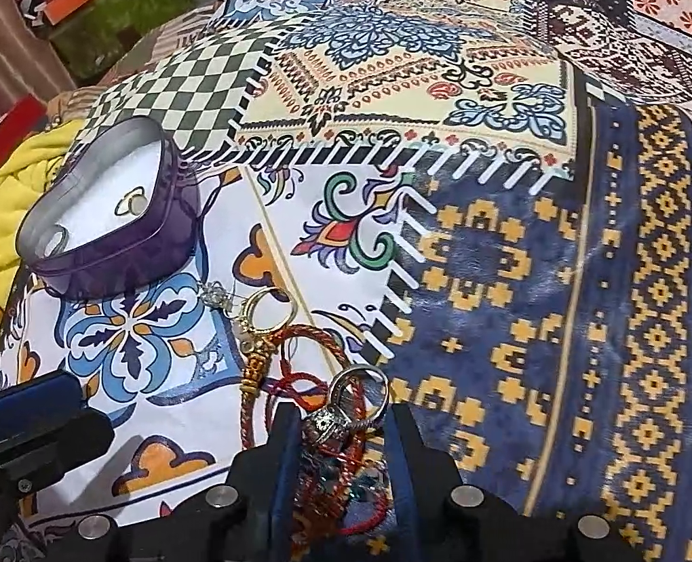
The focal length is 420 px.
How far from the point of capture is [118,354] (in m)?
0.152

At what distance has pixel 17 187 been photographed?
0.396 m

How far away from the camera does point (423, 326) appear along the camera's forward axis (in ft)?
0.480

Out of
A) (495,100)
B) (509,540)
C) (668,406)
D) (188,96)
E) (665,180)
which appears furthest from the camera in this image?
(188,96)

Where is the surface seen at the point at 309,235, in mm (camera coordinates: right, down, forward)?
(-15, -19, 174)

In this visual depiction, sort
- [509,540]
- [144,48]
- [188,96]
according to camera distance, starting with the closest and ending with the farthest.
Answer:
1. [509,540]
2. [188,96]
3. [144,48]

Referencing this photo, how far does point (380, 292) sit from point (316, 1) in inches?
18.85

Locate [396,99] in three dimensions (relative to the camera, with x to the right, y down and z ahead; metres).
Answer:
(0.023, -0.083, 0.179)

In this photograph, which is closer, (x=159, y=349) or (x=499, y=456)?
(x=499, y=456)

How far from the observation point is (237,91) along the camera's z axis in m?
0.227

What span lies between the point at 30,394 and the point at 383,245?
15.0 centimetres

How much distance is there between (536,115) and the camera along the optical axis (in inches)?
6.07

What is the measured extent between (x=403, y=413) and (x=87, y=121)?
0.416 meters

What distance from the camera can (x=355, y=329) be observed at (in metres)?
0.149

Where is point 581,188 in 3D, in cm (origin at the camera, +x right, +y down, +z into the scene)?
(9.1, -3.7, 14.3)

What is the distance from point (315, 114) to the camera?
7.63 inches

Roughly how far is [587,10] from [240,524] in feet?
1.871

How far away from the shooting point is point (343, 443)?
12.2 cm

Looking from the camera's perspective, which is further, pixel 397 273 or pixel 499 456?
pixel 397 273

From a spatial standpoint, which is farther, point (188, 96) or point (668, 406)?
point (188, 96)

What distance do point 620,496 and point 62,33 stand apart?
73.89 inches

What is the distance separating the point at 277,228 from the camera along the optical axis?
179 millimetres

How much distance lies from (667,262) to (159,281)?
0.213 meters
